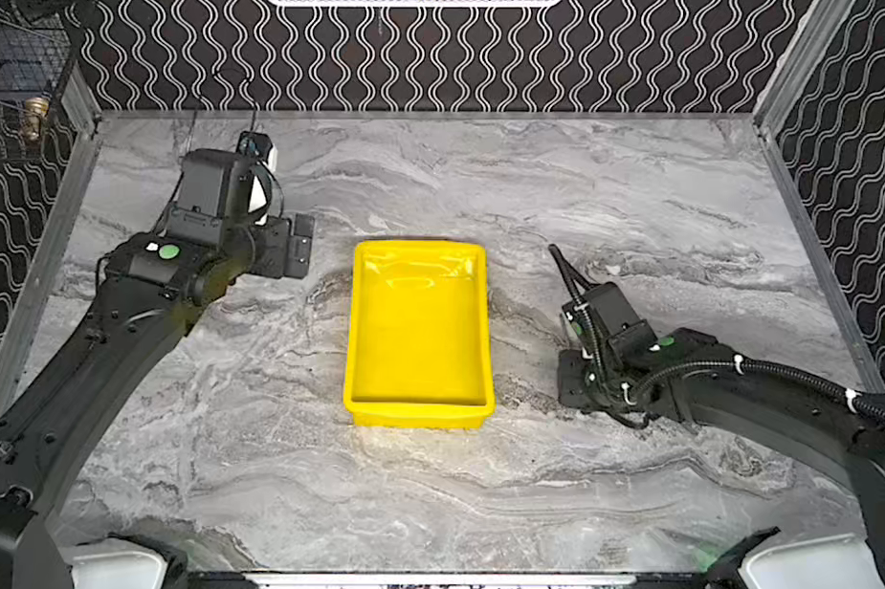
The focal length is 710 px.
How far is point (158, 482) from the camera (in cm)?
85.4
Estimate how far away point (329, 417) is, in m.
0.903
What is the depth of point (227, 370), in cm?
94.4
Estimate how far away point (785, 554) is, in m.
0.612
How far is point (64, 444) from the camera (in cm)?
45.2
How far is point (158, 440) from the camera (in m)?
0.883
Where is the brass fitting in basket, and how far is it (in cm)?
(35, 106), 82.9 cm
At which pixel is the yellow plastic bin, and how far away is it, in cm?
(420, 354), 93.0 cm
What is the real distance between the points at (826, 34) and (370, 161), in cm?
73.1
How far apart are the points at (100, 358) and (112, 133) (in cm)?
80.0
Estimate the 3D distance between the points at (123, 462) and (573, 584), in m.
0.544
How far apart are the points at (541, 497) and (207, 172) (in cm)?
55.4
